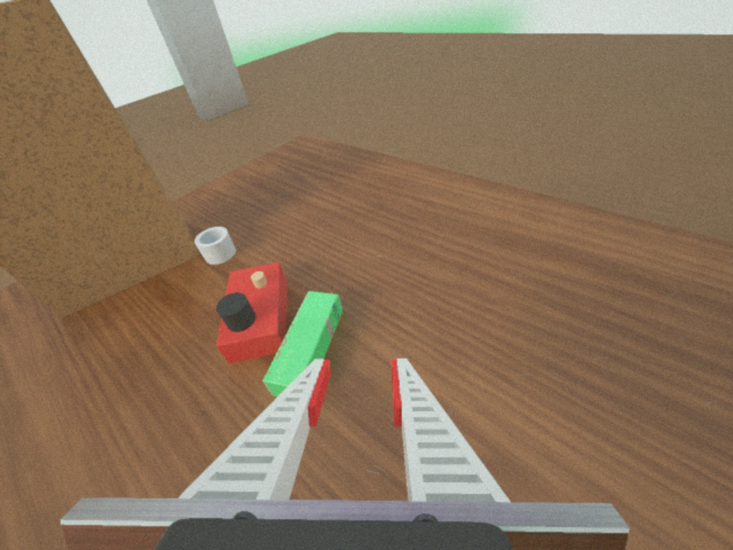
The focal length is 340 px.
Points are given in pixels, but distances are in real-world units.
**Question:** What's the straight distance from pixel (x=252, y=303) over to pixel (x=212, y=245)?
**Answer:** 3.9 inches

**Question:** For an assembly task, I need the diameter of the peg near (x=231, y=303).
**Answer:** 0.8 inches

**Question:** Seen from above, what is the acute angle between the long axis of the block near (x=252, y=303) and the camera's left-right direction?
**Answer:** 80°

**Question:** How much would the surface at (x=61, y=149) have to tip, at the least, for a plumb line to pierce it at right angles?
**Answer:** 90°

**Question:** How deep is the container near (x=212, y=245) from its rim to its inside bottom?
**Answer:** 0.8 inches

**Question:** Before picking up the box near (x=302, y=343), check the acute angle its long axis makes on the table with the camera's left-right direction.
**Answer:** 75°

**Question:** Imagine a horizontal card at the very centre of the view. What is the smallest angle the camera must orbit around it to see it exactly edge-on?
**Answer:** 44°

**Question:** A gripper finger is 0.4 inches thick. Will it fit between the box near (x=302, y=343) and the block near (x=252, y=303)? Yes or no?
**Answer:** No

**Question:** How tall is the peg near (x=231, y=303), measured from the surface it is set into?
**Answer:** 0.7 inches

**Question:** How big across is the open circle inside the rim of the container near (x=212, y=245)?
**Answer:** 0.9 inches

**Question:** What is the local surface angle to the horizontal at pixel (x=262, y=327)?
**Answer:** 0°

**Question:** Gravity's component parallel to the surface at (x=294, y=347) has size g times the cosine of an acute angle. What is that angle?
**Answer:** 90°

